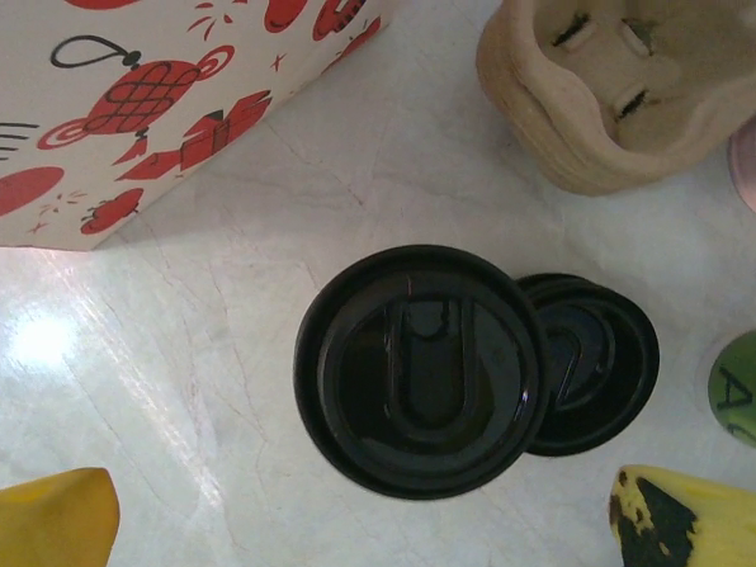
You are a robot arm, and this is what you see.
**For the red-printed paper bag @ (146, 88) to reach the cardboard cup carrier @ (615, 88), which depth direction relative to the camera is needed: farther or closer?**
Farther.

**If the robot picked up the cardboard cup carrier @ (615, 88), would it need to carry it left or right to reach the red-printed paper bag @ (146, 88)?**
Left.

